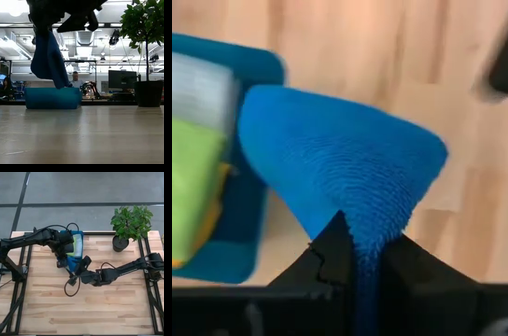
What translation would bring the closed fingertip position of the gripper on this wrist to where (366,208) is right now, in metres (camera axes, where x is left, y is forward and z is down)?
(-0.002, -0.026, -0.009)

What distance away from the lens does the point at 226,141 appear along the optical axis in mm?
250

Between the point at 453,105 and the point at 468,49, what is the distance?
5.9cm

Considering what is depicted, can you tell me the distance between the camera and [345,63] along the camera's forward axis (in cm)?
30.4

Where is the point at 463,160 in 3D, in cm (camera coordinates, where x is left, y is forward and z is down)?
(-13.1, 32.7, -0.8)

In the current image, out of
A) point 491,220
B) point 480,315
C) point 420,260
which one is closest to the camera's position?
point 480,315

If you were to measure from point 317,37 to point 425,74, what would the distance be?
0.116 meters

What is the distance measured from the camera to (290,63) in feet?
0.975

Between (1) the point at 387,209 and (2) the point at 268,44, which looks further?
(2) the point at 268,44

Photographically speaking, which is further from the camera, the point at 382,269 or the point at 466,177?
the point at 466,177

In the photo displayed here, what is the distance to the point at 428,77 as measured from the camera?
0.316 m

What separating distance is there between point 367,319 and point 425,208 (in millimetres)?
261

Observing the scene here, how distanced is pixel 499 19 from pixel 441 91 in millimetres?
98

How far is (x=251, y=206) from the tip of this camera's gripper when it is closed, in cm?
20.9

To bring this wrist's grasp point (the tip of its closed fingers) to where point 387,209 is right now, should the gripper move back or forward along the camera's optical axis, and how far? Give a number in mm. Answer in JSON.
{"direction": "back", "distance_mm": 27}

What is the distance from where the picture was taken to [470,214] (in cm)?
33.2

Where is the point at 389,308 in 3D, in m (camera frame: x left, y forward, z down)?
(-0.011, 0.068, 0.032)

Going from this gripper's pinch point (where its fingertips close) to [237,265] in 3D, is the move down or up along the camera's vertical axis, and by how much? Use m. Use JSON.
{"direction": "down", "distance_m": 0.067}

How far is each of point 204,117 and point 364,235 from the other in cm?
22.2

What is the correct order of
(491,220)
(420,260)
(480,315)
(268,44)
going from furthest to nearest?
1. (491,220)
2. (268,44)
3. (420,260)
4. (480,315)

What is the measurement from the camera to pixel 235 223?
295 millimetres

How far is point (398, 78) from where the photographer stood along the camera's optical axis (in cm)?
31.2

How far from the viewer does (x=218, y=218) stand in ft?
0.955

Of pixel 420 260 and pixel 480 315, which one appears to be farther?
pixel 420 260

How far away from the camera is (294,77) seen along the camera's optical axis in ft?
0.979

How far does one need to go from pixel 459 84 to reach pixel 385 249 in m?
0.291

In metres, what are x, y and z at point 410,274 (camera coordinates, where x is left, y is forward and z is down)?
(-0.014, 0.062, 0.022)
